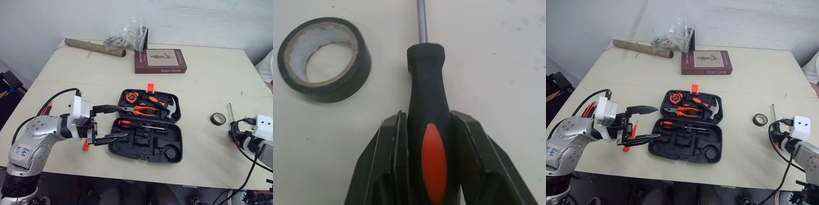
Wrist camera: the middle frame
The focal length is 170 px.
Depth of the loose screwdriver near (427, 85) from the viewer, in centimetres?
About 8.7 cm
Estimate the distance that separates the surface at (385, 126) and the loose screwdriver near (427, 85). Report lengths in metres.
About 0.030 m
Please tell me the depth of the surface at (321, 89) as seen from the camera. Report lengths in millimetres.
About 94 mm
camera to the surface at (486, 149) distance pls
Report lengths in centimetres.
About 6.1 cm
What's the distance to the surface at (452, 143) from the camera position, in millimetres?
About 79 mm
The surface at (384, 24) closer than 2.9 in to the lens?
No
